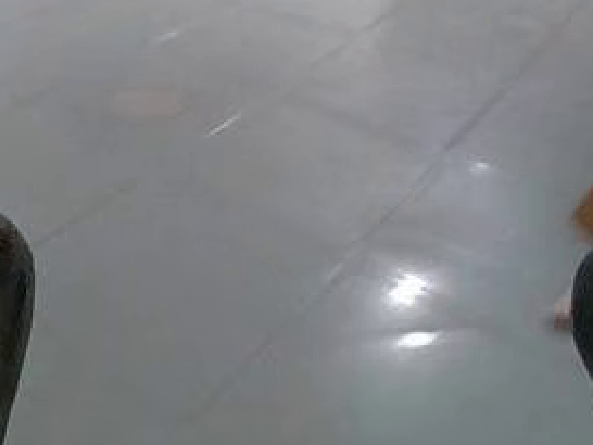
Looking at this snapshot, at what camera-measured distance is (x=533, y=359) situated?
282 millimetres

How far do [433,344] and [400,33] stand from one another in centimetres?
32.0

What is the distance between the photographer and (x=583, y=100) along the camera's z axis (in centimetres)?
47.3

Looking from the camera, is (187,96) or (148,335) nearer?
(148,335)

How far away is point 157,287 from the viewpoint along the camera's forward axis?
1.026 ft

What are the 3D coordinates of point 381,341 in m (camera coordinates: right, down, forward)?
(0.027, 0.039, 0.289)

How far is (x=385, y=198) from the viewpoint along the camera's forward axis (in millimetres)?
376

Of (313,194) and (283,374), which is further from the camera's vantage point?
(313,194)

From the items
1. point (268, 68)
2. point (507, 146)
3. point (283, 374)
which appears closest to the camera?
point (283, 374)

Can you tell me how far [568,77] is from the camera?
503 millimetres

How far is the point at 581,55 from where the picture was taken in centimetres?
53.6

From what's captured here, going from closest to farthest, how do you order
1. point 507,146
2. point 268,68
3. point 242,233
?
point 242,233 → point 507,146 → point 268,68

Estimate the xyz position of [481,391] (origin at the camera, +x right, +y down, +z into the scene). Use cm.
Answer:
(5.5, 5.0, 26.9)

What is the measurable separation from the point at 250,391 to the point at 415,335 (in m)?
0.060

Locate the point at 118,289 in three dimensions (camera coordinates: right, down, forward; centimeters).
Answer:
(-6.3, 2.4, 31.1)

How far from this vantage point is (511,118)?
452mm

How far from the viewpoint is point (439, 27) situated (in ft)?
1.907

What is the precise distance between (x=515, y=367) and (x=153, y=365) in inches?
4.43

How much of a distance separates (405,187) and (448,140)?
5.6 centimetres

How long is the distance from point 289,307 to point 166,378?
0.054 metres

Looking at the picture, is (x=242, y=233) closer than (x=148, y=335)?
No

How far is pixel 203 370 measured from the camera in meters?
0.275

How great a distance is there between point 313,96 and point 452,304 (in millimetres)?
194
